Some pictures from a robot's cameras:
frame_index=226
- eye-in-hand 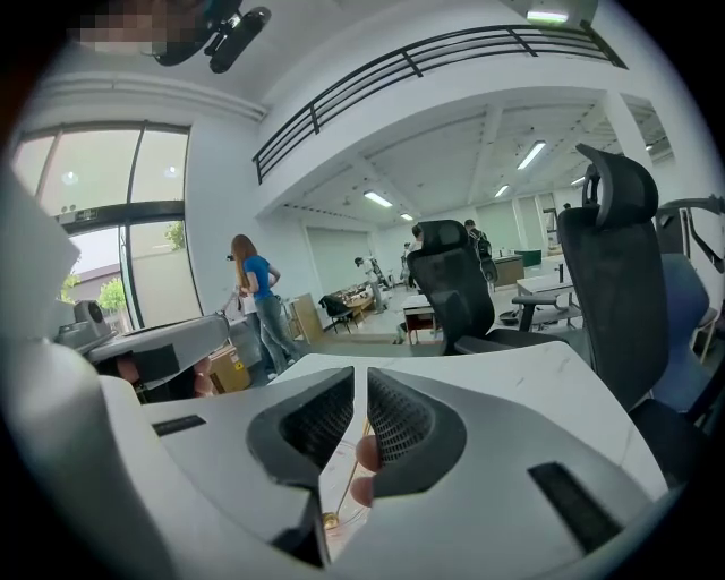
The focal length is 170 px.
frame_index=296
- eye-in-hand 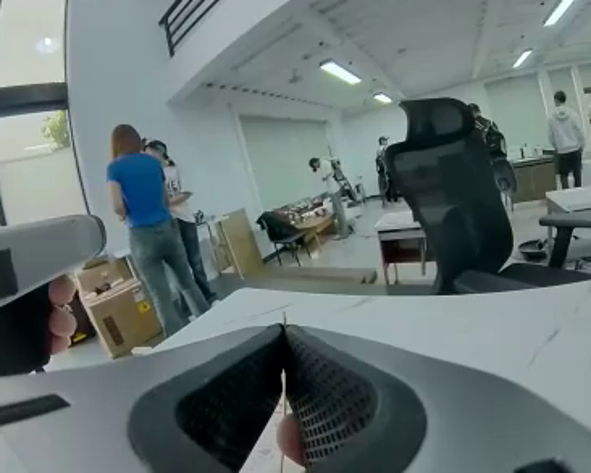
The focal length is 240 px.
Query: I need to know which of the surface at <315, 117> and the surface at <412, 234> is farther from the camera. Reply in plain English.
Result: Comparing the surface at <412, 234> and the surface at <315, 117>, the more distant object is the surface at <315, 117>.
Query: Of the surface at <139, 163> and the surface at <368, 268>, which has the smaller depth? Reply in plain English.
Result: Comparing how far the surface at <139, 163> and the surface at <368, 268> are from the camera, the nearer is the surface at <139, 163>.
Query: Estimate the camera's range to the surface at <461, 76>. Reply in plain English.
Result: Judging by eye, the surface at <461, 76> is 4.32m from the camera.
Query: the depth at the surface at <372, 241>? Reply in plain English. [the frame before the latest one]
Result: The z-distance from the camera to the surface at <372, 241> is 5.69m.
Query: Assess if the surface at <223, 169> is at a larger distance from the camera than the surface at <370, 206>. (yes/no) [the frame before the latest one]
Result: no
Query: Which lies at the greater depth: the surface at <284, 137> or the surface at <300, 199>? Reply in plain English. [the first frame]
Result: Between the surface at <284, 137> and the surface at <300, 199>, the greater distance from the camera belongs to the surface at <300, 199>.
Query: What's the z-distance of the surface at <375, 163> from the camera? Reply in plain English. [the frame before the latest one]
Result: The surface at <375, 163> has a depth from the camera of 2.37m.
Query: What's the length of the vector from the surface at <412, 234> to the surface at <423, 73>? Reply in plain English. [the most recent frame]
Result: distance from the surface at <412, 234> to the surface at <423, 73> is roughly 4.45m
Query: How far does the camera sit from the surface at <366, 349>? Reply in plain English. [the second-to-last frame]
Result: The camera is separated from the surface at <366, 349> by 2.30m.
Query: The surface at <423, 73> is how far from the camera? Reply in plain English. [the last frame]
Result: In camera coordinates, the surface at <423, 73> has a depth of 3.98m.
